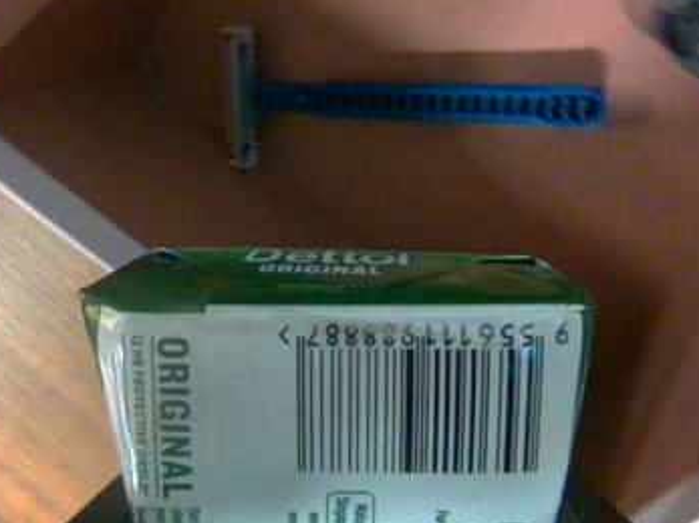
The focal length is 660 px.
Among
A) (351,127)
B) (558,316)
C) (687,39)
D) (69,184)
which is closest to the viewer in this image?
(558,316)

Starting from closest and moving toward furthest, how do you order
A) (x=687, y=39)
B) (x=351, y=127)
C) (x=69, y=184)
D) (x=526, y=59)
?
(x=687, y=39), (x=69, y=184), (x=526, y=59), (x=351, y=127)

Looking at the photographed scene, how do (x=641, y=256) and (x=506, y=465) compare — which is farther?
(x=641, y=256)

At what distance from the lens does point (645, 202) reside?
199 millimetres

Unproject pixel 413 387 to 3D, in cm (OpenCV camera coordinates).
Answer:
(0.6, 1.3, 6.7)

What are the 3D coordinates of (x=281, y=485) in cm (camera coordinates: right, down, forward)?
(-0.7, 2.4, 7.0)

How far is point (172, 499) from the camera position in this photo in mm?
70

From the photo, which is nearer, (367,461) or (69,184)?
(367,461)

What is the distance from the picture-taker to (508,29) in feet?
0.63

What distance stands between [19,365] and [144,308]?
0.953ft

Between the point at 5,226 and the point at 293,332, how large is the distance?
26.2 centimetres

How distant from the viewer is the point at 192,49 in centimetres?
22.0

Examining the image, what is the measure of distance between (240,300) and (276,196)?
152mm

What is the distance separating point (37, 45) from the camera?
6.79 inches

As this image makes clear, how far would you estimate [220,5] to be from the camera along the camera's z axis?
0.693ft

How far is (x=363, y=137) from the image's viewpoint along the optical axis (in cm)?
21.5

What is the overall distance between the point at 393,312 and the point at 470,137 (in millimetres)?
150

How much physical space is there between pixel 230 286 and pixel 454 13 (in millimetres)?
149

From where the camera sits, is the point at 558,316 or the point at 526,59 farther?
the point at 526,59

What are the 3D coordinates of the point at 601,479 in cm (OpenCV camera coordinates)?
(6.3, 5.5, 16.9)

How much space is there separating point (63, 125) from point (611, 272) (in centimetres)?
17.1

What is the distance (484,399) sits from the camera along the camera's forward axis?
0.221 ft

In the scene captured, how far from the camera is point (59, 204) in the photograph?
0.16 meters
